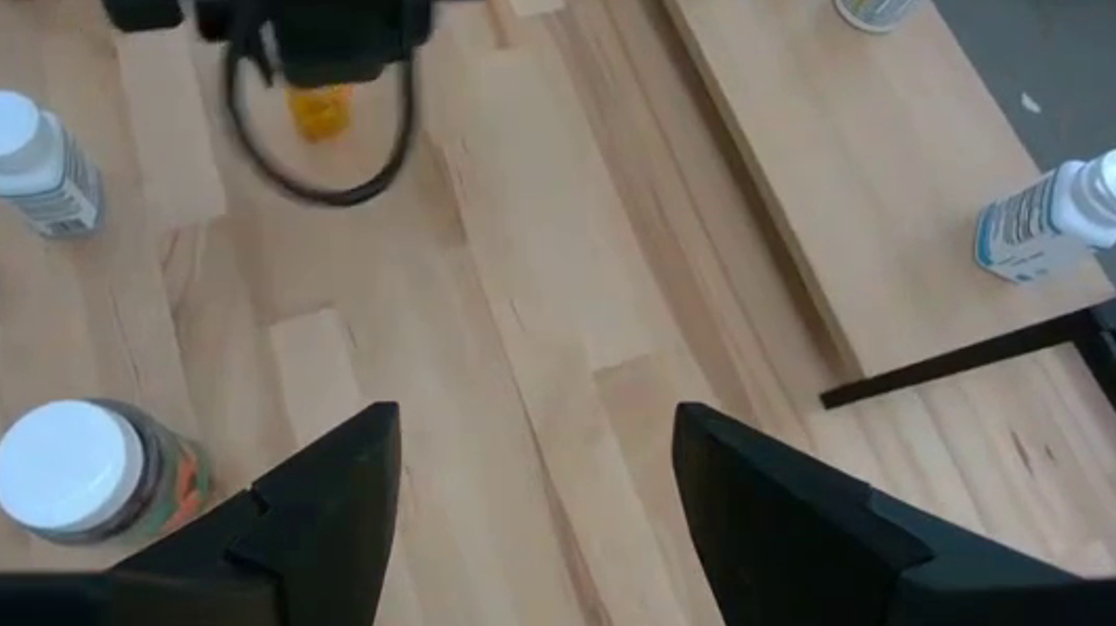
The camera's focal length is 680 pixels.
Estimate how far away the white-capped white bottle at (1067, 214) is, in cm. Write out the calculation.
Real size ≈ 5.0 cm
Opposite edges: (1047, 175), (1089, 255)
Size in the image = √((1089 − 1047)² + (255 − 175)²) = 90 px
Distance from the camera = focal length × real size / size in the image = 680 × 5.0 / 90 = 37.8 cm
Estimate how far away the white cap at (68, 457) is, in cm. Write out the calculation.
Real size ≈ 5.0 cm
Opposite edges: (68, 402), (68, 532)
Size in the image = 532 − 402 = 130 px
Distance from the camera = focal length × real size / size in the image = 680 × 5.0 / 130 = 26.2 cm
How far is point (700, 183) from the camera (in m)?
0.479
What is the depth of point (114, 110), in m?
0.443
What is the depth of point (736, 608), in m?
0.086
